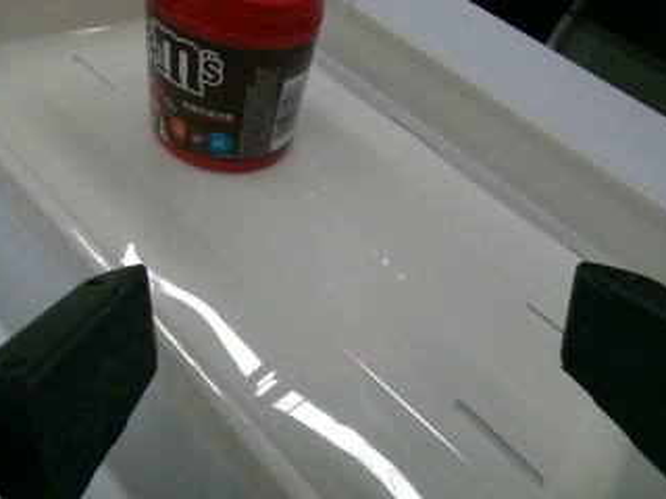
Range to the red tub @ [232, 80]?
0.160 m or so.

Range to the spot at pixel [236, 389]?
0.142 m or so.

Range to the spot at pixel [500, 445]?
0.157 m or so.

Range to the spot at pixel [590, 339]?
0.084 m or so.

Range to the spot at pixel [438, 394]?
0.162 m or so.

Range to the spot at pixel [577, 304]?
0.087 m or so.

